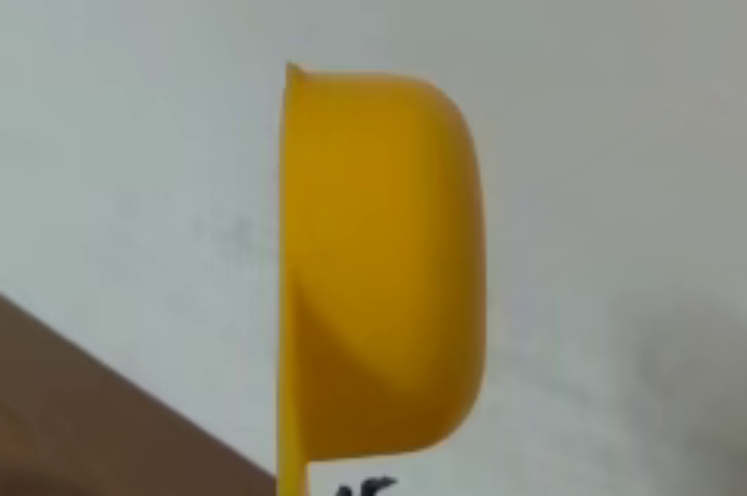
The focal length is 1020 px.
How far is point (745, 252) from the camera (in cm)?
27.7
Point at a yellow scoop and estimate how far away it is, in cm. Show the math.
Pixel: (381, 174)
Endpoints: (282, 327), (482, 330)
Span in pixels = sqrt((482 - 282)^2 + (330 - 327)^2) = 200 px
True span ≈ 2.0 cm
Distance from the camera = focal length * true span / span in pixels = 1020 * 2.0 / 200 = 10.2 cm
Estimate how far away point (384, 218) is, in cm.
9.9
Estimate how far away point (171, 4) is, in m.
0.433
